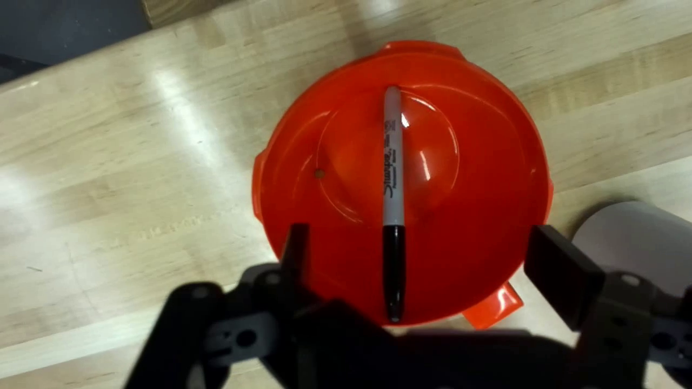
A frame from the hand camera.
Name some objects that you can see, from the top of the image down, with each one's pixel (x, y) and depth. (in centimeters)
1. white cylindrical object: [393, 180]; 22.0 cm
2. red plastic bowl: [477, 181]; 24.0 cm
3. black sharpie marker: [393, 229]; 21.3 cm
4. white cylindrical object: [653, 243]; 21.5 cm

